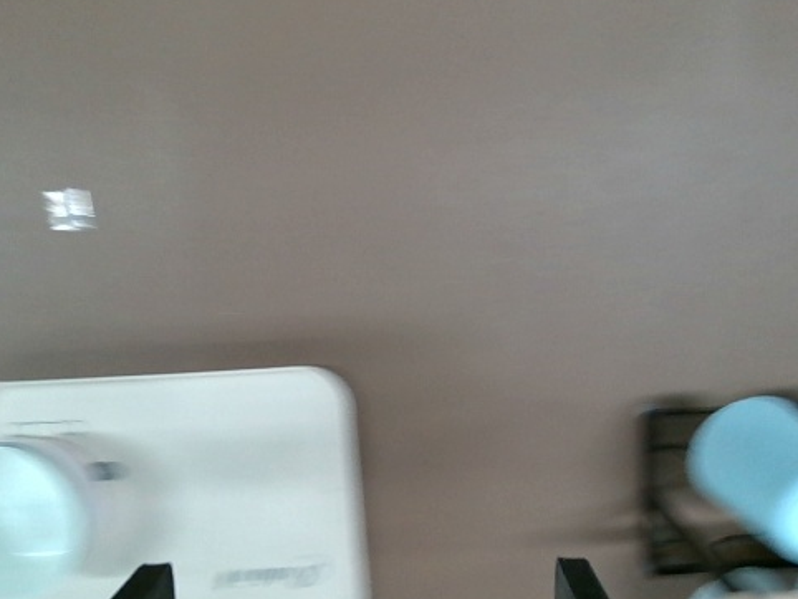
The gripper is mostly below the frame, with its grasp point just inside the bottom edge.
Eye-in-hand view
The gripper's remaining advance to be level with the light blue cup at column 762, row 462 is 195 mm.
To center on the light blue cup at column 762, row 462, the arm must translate right.
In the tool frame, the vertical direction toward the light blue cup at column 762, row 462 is down.
